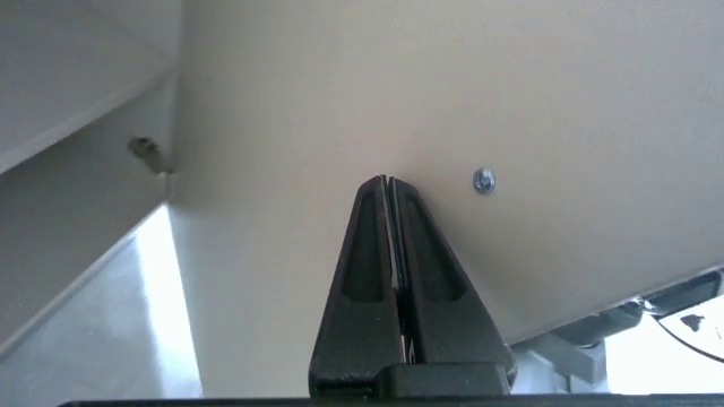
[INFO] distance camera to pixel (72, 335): 58 cm
